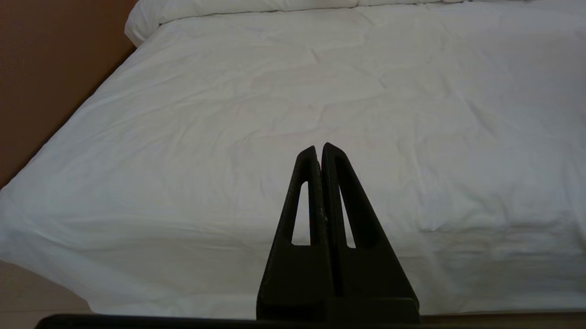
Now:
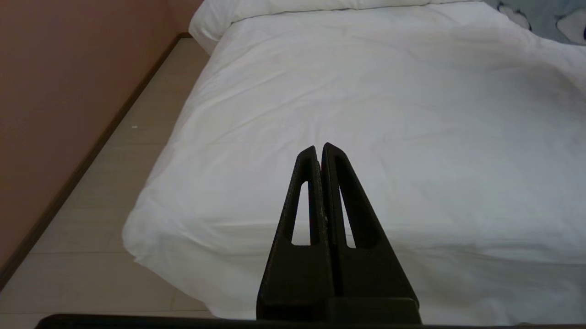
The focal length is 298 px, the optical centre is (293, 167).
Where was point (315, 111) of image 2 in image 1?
[195, 111]
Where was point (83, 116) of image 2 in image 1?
[26, 116]
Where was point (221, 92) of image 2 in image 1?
[115, 93]
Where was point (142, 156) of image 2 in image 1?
hidden
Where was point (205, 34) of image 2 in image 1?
[137, 35]
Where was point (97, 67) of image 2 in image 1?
[44, 67]
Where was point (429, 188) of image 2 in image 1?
[269, 185]
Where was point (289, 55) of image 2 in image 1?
[197, 57]
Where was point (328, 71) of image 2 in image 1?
[227, 72]
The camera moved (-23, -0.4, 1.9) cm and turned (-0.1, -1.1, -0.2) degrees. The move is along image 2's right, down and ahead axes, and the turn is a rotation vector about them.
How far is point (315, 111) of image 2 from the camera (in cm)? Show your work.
In image 1: (195, 111)
Lens distortion: small
Without the rotation = (195, 111) rotated by (0.1, 1.1, 0.2) degrees = (201, 110)
Parallax in x = 201 − 315 = -114 px
Pixels from centre = 201 − 293 = -92 px
Depth = (focal length × move right − pixels from centre × move ahead) / parallax = (298 × (-23) − (-92) × 1.9) / (-114) = (-6854 − (-174.8)) / (-114) = -6679.2 / (-114) = 58.6 cm
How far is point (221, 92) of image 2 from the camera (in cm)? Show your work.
In image 1: (115, 93)
Lens distortion: small
Without the rotation = (115, 93) rotated by (0.1, 1.1, 0.2) degrees = (123, 93)
Parallax in x = 123 − 221 = -98 px
Pixels from centre = 123 − 293 = -170 px
Depth = (focal length × move right − pixels from centre × move ahead) / parallax = (298 × (-23) − (-170) × 1.9) / (-98) = (-6854 − (-323)) / (-98) = -6531 / (-98) = 66.6 cm
